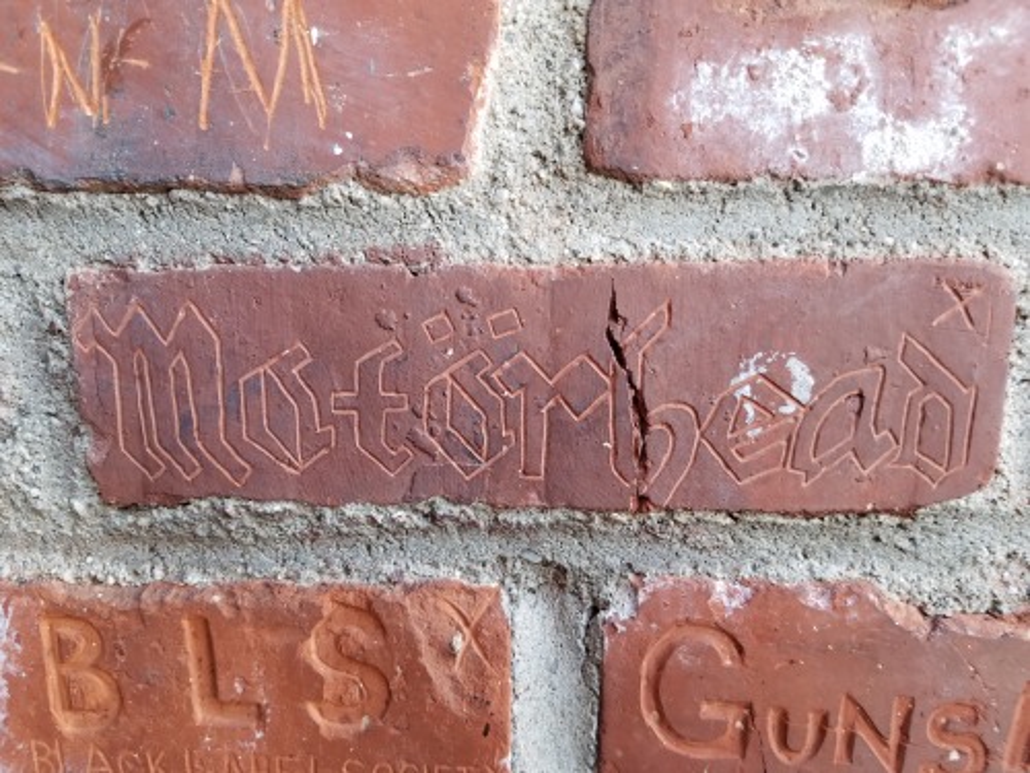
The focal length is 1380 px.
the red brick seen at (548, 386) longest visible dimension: 20.3 cm
